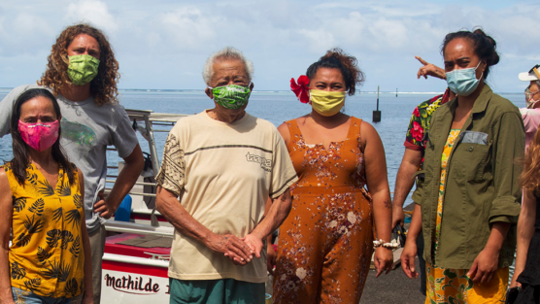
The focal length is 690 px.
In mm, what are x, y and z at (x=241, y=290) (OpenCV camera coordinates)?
(-143, 694, 3437)

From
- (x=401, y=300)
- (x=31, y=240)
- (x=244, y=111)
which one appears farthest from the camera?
(x=401, y=300)

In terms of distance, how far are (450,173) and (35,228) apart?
2093 millimetres

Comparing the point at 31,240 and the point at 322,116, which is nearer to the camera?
the point at 31,240

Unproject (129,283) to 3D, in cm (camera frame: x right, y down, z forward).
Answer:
(-162, 152, 787)

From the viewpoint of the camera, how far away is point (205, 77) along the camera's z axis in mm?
3591

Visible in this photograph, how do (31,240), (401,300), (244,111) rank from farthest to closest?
1. (401,300)
2. (244,111)
3. (31,240)

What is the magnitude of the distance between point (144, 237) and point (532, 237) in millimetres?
6726

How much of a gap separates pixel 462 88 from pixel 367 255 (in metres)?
1.09

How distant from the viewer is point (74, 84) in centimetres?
374

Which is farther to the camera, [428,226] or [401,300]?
[401,300]

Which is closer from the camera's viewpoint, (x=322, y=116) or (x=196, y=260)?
(x=196, y=260)

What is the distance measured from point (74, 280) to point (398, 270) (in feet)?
19.8

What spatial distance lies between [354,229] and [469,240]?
665 mm

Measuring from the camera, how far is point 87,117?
3802 millimetres

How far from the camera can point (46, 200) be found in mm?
3100

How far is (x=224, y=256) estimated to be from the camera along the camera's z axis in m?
3.39

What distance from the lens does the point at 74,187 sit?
3244 millimetres

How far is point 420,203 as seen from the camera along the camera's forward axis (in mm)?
3843

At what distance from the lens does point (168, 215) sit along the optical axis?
3365 mm

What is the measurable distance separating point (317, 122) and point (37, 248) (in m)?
1.79

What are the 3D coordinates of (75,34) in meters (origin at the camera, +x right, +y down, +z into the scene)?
(-1.08, -0.65, 3.83)

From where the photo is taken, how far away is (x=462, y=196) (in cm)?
362
